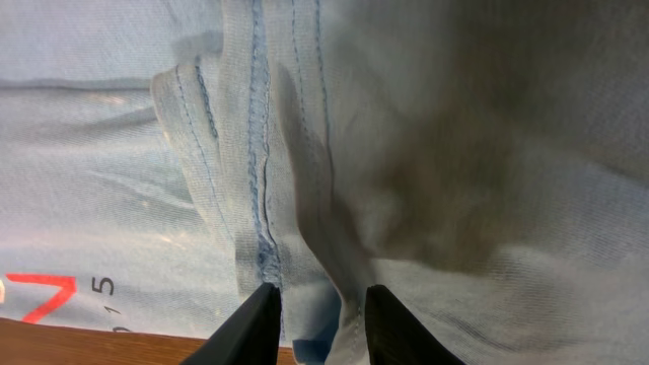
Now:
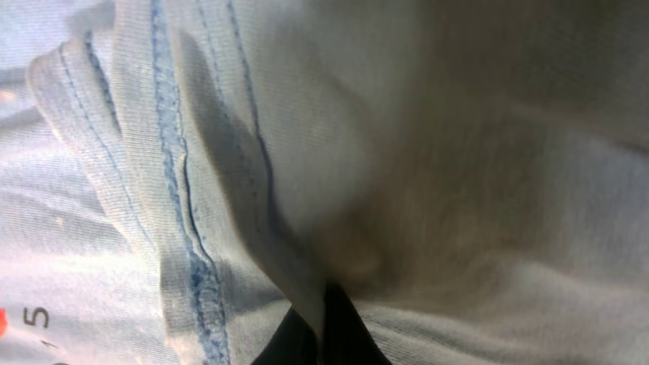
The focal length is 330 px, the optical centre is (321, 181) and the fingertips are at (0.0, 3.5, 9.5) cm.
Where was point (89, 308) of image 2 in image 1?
[150, 280]
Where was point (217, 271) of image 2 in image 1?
[278, 252]
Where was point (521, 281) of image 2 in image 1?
[526, 269]
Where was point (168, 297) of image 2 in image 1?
[241, 268]
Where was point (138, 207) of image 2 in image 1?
[220, 196]
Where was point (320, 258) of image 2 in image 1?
[362, 243]
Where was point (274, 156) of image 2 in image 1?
[338, 163]
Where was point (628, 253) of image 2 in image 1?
[611, 249]
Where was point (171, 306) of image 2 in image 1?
[243, 275]
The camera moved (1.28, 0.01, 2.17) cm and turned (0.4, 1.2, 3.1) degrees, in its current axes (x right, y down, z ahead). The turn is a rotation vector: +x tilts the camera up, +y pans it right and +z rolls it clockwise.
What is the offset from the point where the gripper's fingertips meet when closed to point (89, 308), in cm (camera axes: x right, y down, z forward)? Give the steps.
Same point in image 1: (150, 280)
Lens distortion: small
With the camera's turn undone = (150, 280) rotated by (-0.4, -1.2, -3.1) degrees = (147, 293)
Shift in x = 147 − 89 = 58 px
Pixels from centre = 147 − 321 = -174 px
Depth = (focal length × move right − pixels from centre × move ahead) ÷ shift = (330 × 1.28 − (-174) × 2.17) ÷ 58 = (422.4 − (-377.58)) ÷ 58 = 799.98 ÷ 58 = 13.8 cm
Right of the camera = (x − centre x) × depth ÷ focal length = (89 − 321) × 13.8 ÷ 330 = -9.7 cm
Down from the camera = (y − centre y) × depth ÷ focal length = (308 − 181) × 13.8 ÷ 330 = 5.3 cm
From the fingertips = (right, down, depth) − fingertips = (-9.7, 5.3, 13.8) − (0.0, 3.5, 9.5) = (-9.7, 1.8, 4.3) cm
Would closing now pinch that exact spot? no
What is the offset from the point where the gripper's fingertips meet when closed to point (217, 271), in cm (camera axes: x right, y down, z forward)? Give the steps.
Same point in image 1: (278, 252)
Lens distortion: small
With the camera's turn undone = (278, 252) rotated by (-0.4, -1.2, -3.1) degrees = (275, 257)
Shift in x = 275 − 217 = 58 px
Pixels from centre = 275 − 321 = -46 px
Depth = (focal length × move right − pixels from centre × move ahead) ÷ shift = (330 × 1.28 − (-46) × 2.17) ÷ 58 = (422.4 − (-99.82)) ÷ 58 = 522.22 ÷ 58 = 9.0 cm
Right of the camera = (x − centre x) × depth ÷ focal length = (217 − 321) × 9.0 ÷ 330 = -2.8 cm
Down from the camera = (y − centre y) × depth ÷ focal length = (271 − 181) × 9.0 ÷ 330 = 2.5 cm
From the fingertips = (right, down, depth) − fingertips = (-2.8, 2.5, 9.0) − (0.0, 3.5, 9.5) = (-2.8, -1.0, -0.5) cm
Would closing now pinch that exact spot? maybe
